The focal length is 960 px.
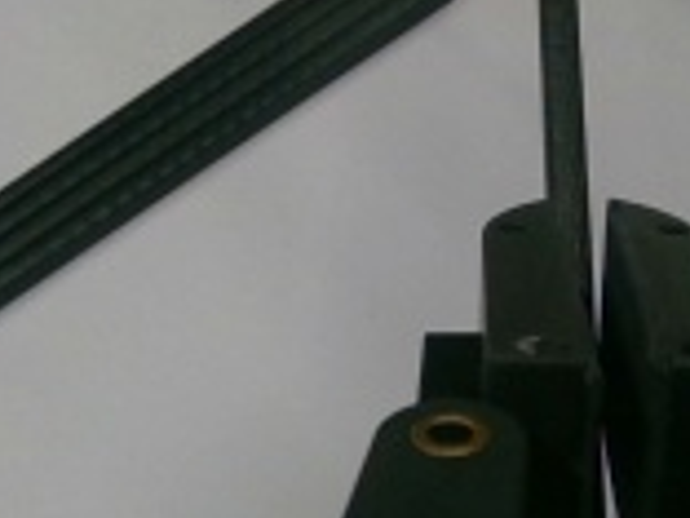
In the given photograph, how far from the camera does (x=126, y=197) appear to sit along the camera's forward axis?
0.20 meters

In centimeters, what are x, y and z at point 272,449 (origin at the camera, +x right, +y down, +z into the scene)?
(-1.2, 3.2, 16.8)

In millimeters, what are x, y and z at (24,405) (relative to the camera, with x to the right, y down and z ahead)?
(-56, 26, 183)

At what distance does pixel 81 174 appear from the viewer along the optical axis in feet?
0.66

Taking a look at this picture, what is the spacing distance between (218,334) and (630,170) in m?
0.08

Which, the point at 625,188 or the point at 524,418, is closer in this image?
the point at 524,418

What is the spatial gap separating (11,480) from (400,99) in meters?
0.10

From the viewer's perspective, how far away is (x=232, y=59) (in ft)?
0.69

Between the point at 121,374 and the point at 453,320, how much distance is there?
0.06 metres

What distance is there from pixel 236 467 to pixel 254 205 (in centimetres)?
5.3

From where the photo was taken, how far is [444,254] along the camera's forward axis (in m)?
0.18

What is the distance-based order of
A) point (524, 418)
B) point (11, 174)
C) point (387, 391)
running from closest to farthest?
point (524, 418)
point (387, 391)
point (11, 174)

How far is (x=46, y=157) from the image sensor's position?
20.6cm

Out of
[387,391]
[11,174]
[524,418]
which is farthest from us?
[11,174]

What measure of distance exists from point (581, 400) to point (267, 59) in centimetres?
14.8

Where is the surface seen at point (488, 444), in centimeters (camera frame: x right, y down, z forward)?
(1.0, 1.3, 6.9)

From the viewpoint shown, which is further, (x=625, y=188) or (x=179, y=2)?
(x=179, y=2)

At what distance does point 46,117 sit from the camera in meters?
0.22

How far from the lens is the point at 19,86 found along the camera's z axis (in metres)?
0.23

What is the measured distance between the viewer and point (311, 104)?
20.5 cm

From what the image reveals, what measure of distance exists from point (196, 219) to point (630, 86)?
91 millimetres

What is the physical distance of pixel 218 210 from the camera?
196 millimetres
